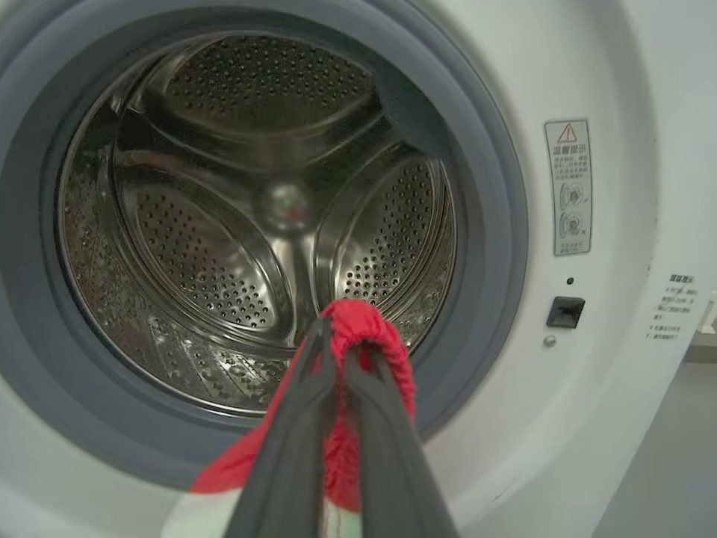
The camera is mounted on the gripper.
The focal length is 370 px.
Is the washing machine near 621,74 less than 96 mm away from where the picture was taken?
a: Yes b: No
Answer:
b
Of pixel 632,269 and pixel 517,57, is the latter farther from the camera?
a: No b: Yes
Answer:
a
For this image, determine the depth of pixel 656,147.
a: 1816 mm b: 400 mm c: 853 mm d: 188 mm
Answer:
d
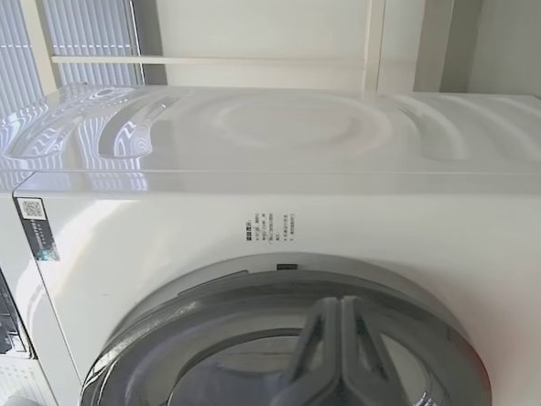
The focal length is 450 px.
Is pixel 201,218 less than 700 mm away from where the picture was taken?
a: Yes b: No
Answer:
a
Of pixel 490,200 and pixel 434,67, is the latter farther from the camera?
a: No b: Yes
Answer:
b
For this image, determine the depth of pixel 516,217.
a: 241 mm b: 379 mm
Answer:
b
